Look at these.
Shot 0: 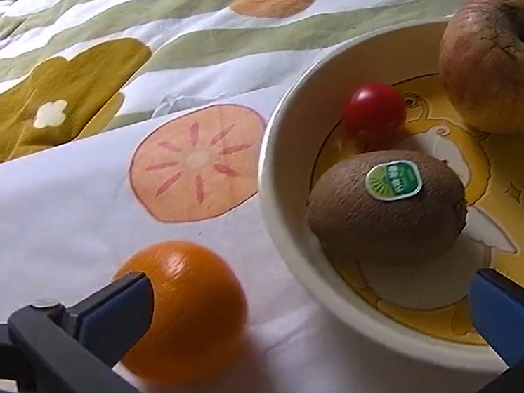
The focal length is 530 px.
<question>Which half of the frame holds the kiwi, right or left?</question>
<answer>right</answer>
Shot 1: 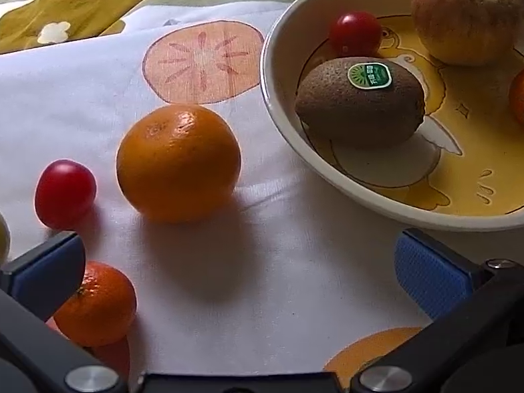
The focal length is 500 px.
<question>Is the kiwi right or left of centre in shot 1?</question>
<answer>right</answer>
